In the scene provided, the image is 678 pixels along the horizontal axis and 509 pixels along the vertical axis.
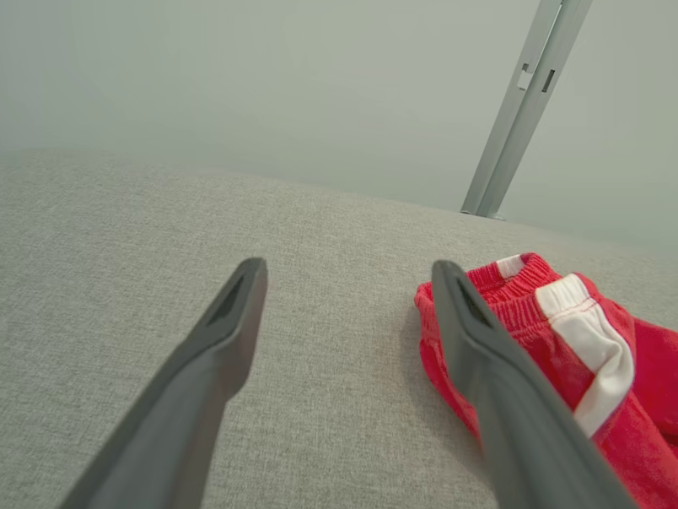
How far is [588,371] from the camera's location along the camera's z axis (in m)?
0.172

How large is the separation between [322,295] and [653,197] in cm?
76.8

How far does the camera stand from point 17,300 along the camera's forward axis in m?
0.234

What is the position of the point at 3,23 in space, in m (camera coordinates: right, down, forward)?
(-0.541, -0.374, 0.625)

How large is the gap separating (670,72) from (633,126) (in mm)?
92

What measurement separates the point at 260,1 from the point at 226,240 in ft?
1.535

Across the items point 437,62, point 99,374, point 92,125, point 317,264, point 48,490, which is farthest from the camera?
point 92,125

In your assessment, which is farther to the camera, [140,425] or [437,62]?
[437,62]

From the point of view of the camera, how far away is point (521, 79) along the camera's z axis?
654 mm

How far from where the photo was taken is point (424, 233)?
390 millimetres

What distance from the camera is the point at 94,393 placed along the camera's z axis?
0.197 metres

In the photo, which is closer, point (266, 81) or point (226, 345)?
point (226, 345)

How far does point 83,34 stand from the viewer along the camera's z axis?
2.072 ft

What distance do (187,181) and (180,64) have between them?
36.3cm

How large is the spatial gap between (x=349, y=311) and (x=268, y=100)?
0.518 metres

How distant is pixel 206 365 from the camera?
0.246ft

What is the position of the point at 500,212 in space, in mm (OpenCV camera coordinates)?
(308, -81, 787)

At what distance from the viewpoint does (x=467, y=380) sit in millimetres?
82

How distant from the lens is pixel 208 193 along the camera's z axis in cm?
38.2

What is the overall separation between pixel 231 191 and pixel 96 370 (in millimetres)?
225

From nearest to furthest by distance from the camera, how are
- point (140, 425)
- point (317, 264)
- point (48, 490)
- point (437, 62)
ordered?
point (140, 425), point (48, 490), point (317, 264), point (437, 62)

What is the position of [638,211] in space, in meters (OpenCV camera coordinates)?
(0.566, -0.082, 0.773)

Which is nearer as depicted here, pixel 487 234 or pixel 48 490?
pixel 48 490
